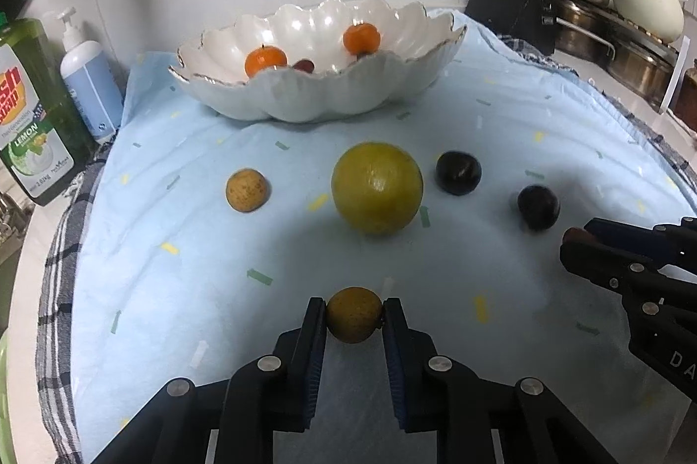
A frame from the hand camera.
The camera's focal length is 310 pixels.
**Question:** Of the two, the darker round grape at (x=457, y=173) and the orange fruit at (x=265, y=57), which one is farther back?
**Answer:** My answer is the orange fruit.

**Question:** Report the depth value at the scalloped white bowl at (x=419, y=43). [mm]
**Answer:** About 283 millimetres.

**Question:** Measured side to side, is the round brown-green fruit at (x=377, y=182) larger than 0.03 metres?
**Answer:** Yes

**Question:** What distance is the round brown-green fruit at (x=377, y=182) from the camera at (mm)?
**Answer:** 139 millimetres from the camera.

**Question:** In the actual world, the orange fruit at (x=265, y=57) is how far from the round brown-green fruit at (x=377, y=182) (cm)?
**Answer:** My estimate is 22.8 centimetres.

